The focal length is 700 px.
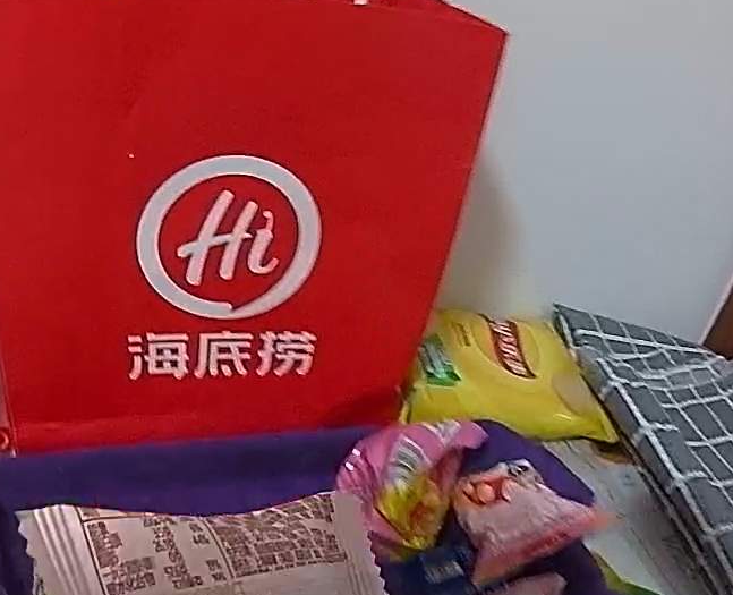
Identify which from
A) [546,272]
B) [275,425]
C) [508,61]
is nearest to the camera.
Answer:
[275,425]

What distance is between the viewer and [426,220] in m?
0.342

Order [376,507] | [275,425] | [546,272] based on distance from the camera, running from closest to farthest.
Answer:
[376,507], [275,425], [546,272]

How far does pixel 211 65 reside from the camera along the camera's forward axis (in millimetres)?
268

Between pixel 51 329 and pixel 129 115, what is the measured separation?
112 mm

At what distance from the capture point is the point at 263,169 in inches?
11.88

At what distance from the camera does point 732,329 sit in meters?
0.683

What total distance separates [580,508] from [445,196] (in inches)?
6.66

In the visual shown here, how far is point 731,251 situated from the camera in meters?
0.667

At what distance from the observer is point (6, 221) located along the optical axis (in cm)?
26.9

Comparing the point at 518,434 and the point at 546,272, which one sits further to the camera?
the point at 546,272

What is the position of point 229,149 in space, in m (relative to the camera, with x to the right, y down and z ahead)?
(-0.056, -0.065, 0.292)

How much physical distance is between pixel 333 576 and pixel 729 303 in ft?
2.299

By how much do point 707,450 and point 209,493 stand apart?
15.37 inches

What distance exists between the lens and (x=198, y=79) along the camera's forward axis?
26.9cm

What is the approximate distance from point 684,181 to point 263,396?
447 millimetres

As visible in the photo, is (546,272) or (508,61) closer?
(508,61)

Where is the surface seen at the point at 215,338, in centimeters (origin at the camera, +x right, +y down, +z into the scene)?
(-7.4, 2.0, 34.1)

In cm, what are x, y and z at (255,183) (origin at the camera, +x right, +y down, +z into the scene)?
(-4.7, -5.2, 30.5)

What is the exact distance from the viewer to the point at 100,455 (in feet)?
1.116

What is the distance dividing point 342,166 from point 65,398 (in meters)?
0.180

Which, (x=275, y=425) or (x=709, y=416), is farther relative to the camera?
(x=709, y=416)

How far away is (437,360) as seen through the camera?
453 millimetres
